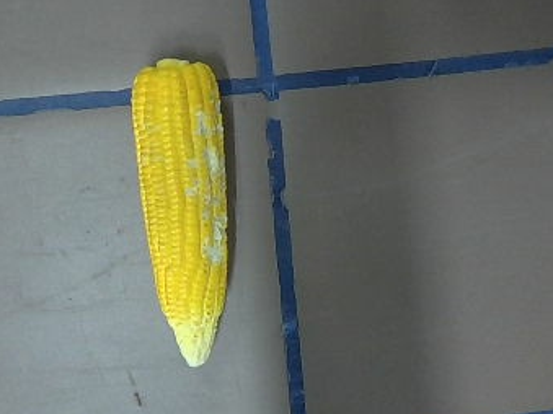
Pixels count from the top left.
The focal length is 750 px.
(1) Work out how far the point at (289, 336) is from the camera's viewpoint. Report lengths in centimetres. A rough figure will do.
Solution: ~50 centimetres
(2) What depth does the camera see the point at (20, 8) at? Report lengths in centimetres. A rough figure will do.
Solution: ~45 centimetres
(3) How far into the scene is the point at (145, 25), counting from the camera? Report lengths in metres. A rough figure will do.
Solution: ~0.46 metres
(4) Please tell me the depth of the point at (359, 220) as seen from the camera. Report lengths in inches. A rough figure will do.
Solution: ~19 inches
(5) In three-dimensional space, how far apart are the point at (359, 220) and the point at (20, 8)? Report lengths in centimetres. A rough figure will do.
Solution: ~25 centimetres
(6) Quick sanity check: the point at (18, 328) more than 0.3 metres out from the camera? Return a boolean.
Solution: true
